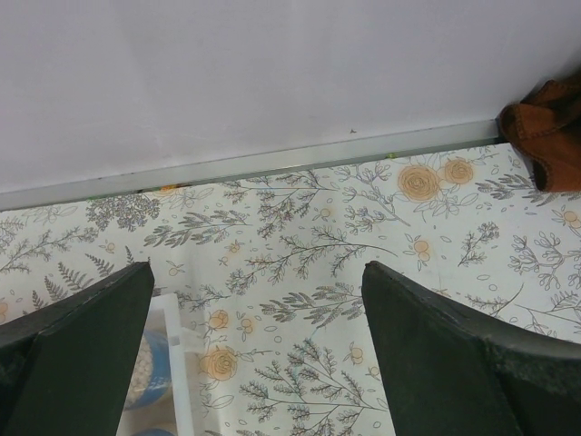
How far does the camera sit from pixel (234, 373)?
=> ~34.3 cm
Between pixel (410, 384) and pixel (106, 252), what's the distance?
=> ~35.7 cm
Estimate the distance between the camera and pixel (163, 96).
=> ~32.2 cm
What's the depth of pixel (410, 384) in this frame?
=> ~10.5 cm
What's the depth to pixel (96, 384)?
=> ~9.6 cm
Which lies at a shorter distance from the camera: pixel (232, 26) or pixel (106, 252)?
=> Pixel (232, 26)
